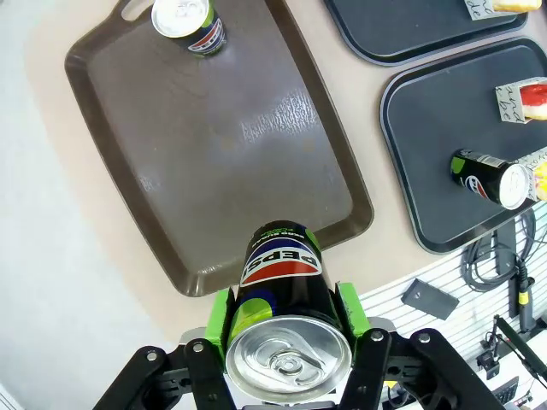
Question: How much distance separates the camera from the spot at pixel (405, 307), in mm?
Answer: Estimated at 618 millimeters.

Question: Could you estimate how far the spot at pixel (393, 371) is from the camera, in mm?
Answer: That's 95 millimeters.

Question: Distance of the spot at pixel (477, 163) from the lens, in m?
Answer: 0.313 meters, roughly.

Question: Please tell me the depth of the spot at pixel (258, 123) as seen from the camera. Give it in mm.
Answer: Roughly 363 millimeters.

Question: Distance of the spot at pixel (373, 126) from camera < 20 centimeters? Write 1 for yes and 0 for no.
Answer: 0

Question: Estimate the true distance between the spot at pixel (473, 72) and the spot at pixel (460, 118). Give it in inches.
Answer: 2.8 inches

